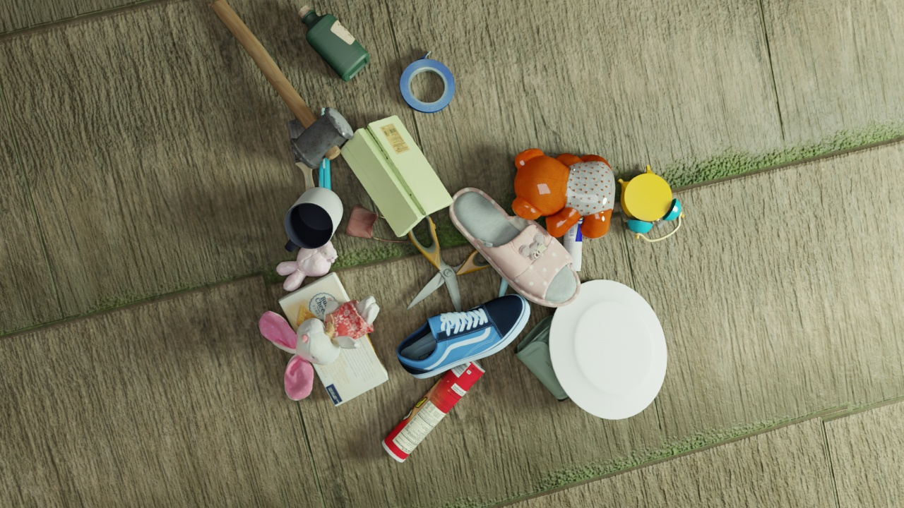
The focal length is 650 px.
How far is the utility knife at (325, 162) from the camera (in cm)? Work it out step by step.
Edge pixels: (324, 107), (324, 188)
True span across the view ≈ 13.9 cm
Span in pixels = 188 - 107 = 81 px
Distance = focal length · true span / span in pixels = 650 · 13.9 / 81 = 111.5 cm
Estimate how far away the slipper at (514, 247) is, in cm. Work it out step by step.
Edge pixels: (463, 188), (569, 302)
True span across the view ≈ 26.5 cm
Span in pixels = √((569 - 463)² + (302 - 188)²) = 156 px
Distance = focal length · true span / span in pixels = 650 · 26.5 / 156 = 110.4 cm
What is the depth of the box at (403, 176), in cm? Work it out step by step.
Edge pixels: (358, 129), (420, 221)
True span across the view ≈ 18.7 cm
Span in pixels = √((420 - 358)² + (221 - 129)²) = 111 px
Distance = focal length · true span / span in pixels = 650 · 18.7 / 111 = 109.5 cm
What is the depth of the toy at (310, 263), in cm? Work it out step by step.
Edge pixels: (278, 274), (333, 246)
True span across the view ≈ 10.5 cm
Span in pixels = √((333 - 278)² + (274 - 246)²) = 62 px
Distance = focal length · true span / span in pixels = 650 · 10.5 / 62 = 110.1 cm
